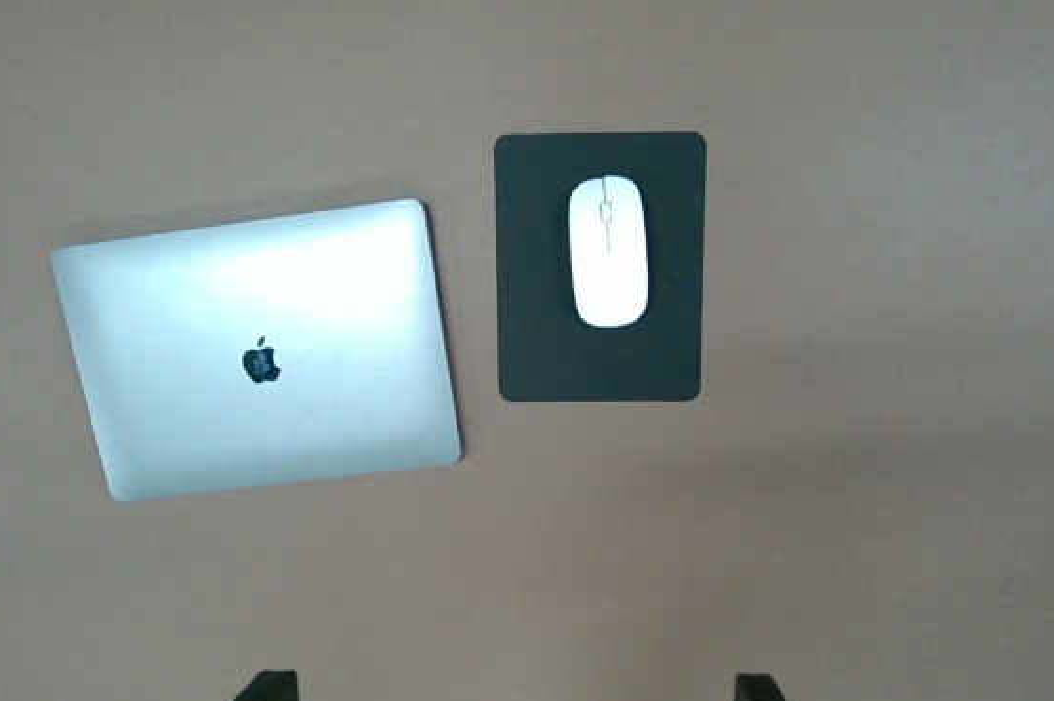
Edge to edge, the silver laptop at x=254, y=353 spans 21 centimetres.
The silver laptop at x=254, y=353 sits 60 centimetres from the camera.
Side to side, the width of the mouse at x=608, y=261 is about 6 centimetres.
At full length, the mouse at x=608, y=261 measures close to 11 centimetres.
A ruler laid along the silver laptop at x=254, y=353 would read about 31 centimetres.
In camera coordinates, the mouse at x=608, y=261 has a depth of 57 centimetres.
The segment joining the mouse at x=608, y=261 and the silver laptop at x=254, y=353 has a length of 29 centimetres.
